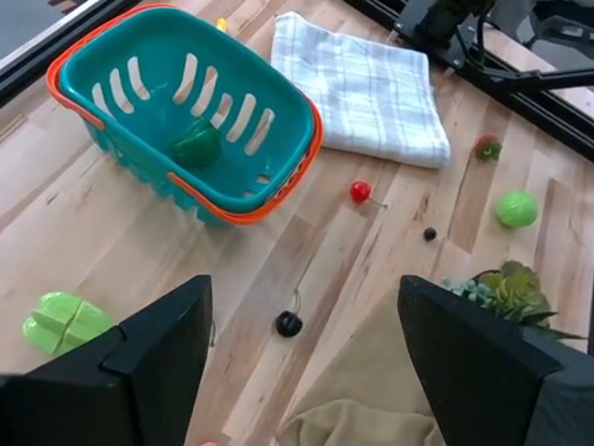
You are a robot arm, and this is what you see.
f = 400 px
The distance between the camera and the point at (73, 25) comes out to 46.7 cm.
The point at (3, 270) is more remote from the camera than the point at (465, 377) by 26.5 cm.
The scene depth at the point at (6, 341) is 32.3 cm.
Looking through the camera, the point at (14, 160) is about 38.5 cm away.
